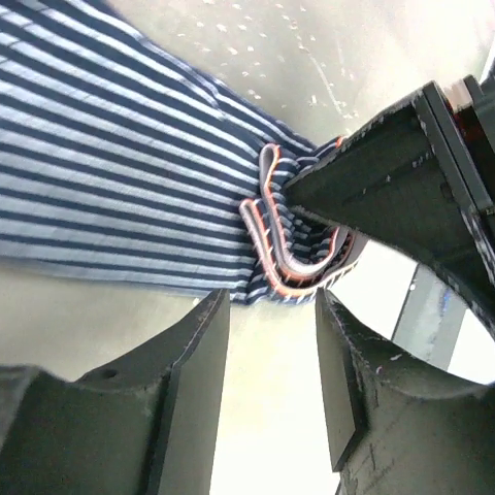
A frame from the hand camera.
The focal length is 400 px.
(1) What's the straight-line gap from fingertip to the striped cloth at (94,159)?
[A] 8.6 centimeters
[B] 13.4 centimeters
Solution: [A] 8.6 centimeters
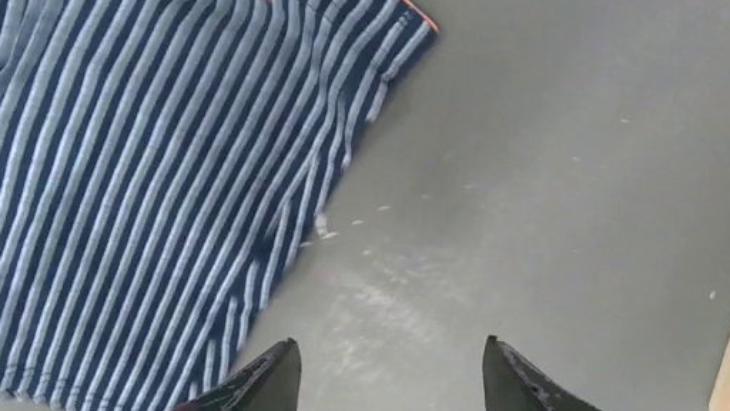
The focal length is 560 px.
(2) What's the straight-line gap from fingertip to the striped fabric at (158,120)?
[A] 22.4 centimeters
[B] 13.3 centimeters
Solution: [B] 13.3 centimeters
